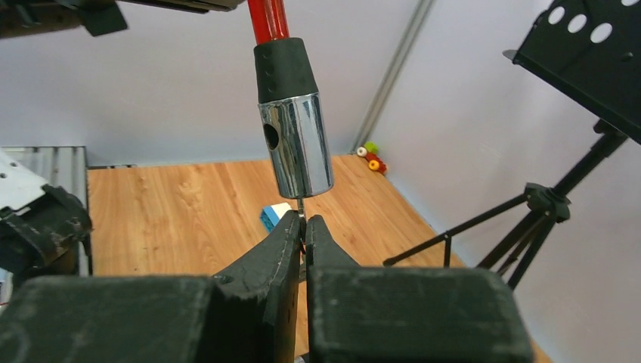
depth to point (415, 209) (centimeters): 87
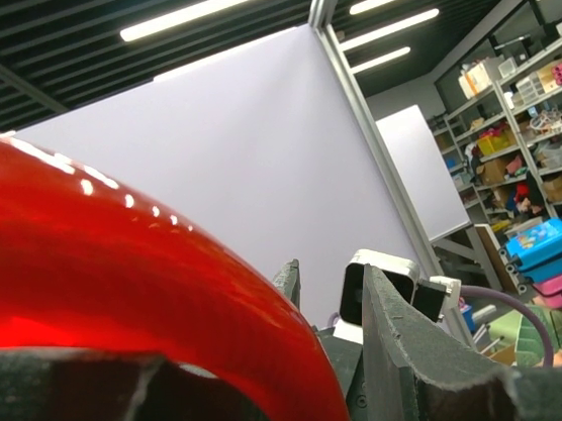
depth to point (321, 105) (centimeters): 84
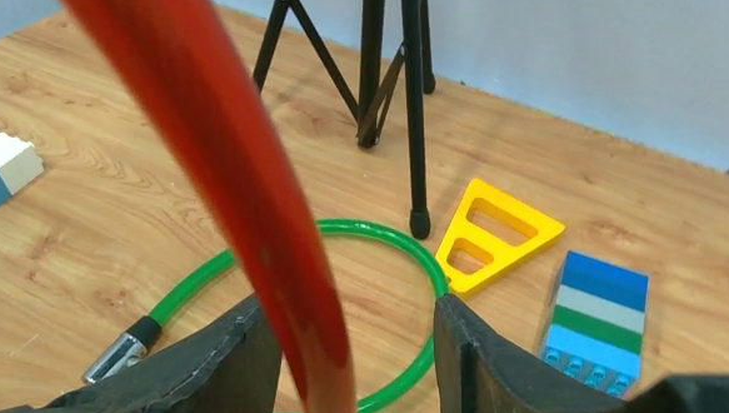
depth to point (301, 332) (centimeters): 8
